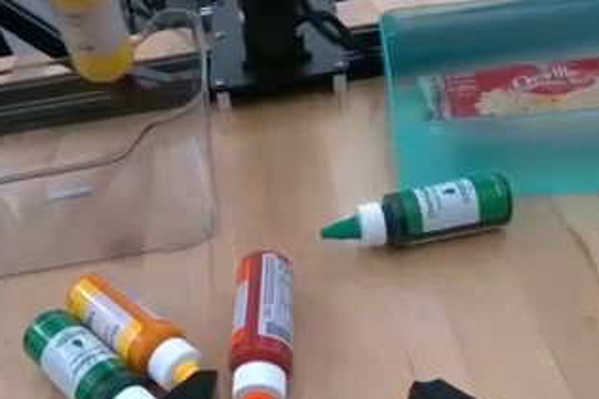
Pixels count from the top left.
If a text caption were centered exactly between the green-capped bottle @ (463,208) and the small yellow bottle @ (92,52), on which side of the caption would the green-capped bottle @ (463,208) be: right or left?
Right
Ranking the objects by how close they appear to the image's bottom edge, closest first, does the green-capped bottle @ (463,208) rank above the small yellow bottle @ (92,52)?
Yes
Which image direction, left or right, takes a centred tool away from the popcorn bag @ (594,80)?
Left
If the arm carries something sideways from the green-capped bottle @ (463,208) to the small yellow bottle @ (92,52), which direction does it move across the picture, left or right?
Left
